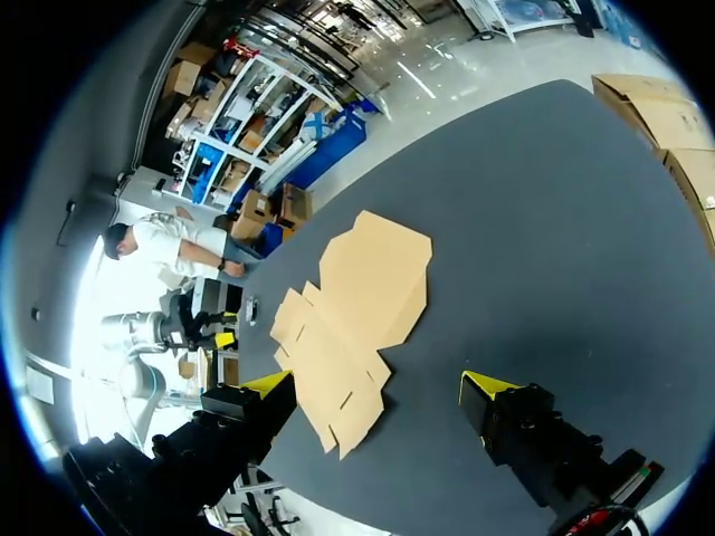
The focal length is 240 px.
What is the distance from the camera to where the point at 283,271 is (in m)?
0.61

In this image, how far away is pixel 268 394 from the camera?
0.08 meters

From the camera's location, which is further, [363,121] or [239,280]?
[363,121]

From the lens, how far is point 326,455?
35.6cm

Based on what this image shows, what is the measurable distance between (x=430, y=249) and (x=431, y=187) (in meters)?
0.11

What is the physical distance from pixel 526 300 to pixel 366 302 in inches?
9.42

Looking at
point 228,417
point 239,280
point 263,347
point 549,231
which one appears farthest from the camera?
point 239,280

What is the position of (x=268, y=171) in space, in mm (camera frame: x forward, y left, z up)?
(2325, 1250, 1349)

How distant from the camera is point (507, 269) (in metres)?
0.25

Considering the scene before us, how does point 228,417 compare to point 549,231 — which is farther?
point 549,231

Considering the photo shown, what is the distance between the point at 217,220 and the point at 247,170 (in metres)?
0.99

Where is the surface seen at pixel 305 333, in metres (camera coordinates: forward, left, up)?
(0.473, 0.146, -0.099)

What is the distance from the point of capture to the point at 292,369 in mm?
479

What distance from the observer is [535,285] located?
221 millimetres

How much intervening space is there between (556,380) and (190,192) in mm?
4051

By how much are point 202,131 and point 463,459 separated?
3.21 metres

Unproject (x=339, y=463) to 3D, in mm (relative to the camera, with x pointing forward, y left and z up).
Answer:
(332, 65, -320)

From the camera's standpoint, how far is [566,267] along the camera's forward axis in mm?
198

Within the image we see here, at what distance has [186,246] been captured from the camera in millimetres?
951

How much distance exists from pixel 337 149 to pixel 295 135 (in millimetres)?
827

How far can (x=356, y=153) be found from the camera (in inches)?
78.16

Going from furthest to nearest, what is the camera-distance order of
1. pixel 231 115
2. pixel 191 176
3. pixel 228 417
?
pixel 191 176 → pixel 231 115 → pixel 228 417
